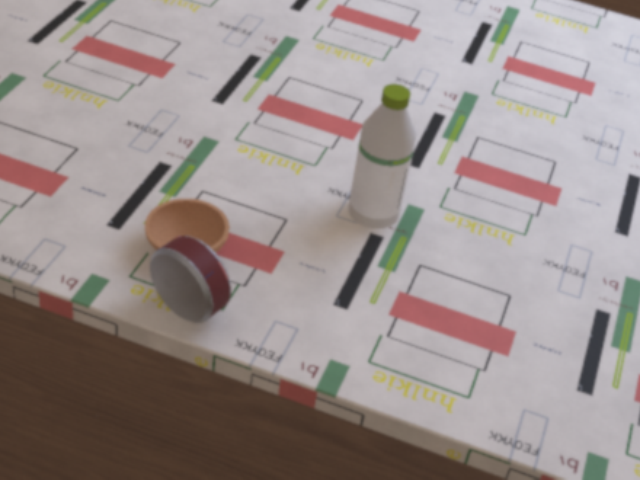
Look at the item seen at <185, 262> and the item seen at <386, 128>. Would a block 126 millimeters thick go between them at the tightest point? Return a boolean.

True

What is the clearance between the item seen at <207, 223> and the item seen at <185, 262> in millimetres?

11

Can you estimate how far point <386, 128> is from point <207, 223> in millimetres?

223

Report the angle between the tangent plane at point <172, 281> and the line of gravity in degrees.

0

